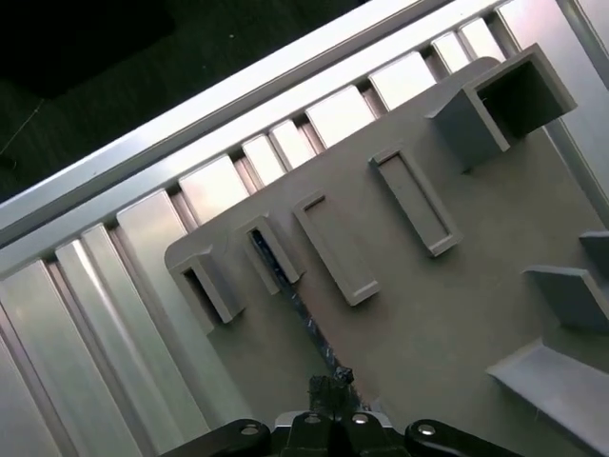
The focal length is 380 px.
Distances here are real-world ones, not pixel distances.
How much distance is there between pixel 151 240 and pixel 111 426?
0.10 m

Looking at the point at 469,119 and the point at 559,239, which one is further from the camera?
the point at 559,239

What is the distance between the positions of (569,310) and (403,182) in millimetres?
100

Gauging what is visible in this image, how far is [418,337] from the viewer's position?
195mm

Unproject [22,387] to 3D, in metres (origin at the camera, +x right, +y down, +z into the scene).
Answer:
(-0.154, 0.084, 0.204)

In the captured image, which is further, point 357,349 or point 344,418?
point 357,349

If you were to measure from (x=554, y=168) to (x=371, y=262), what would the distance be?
0.11 meters

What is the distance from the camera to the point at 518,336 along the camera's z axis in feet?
0.64

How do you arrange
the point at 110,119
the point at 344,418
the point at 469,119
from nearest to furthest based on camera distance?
the point at 344,418, the point at 469,119, the point at 110,119

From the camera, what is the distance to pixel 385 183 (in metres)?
0.19

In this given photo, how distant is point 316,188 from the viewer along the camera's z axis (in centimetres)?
19.7

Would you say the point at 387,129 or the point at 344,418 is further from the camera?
the point at 387,129

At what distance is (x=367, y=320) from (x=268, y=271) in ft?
0.20

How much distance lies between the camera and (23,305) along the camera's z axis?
0.20 metres

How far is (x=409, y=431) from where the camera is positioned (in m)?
0.11

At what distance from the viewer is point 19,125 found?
1051 millimetres

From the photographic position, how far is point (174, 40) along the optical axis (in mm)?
1047

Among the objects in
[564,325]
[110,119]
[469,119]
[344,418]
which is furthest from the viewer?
[110,119]

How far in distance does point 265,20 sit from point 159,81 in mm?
342

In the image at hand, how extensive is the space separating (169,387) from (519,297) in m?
0.19

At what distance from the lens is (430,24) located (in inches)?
8.06

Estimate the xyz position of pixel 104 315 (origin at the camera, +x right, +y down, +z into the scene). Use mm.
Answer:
(-109, 45, 205)

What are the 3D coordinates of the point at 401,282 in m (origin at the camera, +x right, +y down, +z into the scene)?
(0.051, 0.025, 0.196)
